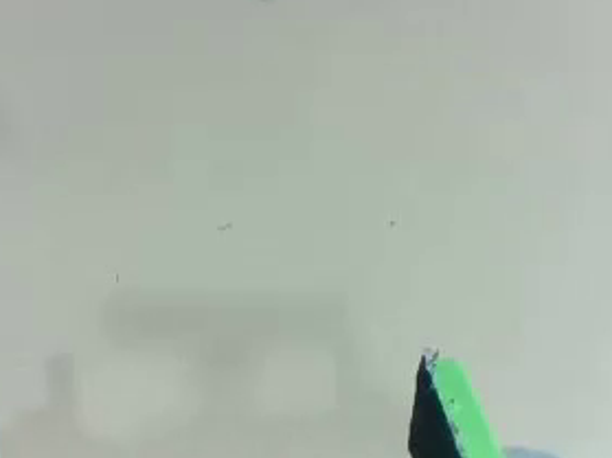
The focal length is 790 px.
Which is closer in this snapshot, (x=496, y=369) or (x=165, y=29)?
(x=165, y=29)

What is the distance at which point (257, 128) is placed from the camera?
0.907ft

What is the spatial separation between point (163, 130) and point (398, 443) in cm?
14.1

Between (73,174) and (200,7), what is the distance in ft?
0.244

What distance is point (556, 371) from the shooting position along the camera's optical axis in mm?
308

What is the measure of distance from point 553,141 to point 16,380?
0.221 metres

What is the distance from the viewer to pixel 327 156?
28.3 centimetres

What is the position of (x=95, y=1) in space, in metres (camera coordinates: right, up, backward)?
(-0.072, 0.079, -0.262)

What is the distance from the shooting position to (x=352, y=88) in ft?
0.944

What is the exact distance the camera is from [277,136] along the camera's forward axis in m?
0.278

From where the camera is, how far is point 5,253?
0.249 meters

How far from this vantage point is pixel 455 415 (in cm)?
12.4

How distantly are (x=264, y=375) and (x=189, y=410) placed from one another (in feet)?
0.092

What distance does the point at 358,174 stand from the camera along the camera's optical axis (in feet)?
0.941

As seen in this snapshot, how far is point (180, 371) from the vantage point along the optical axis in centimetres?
26.5

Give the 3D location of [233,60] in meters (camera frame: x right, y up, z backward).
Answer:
(-0.025, 0.059, -0.275)

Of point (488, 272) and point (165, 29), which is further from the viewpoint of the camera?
point (488, 272)

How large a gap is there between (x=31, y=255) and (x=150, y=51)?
81 millimetres

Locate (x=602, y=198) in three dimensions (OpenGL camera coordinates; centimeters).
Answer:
(12.3, 1.0, -31.8)

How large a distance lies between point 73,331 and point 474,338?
14.6 centimetres
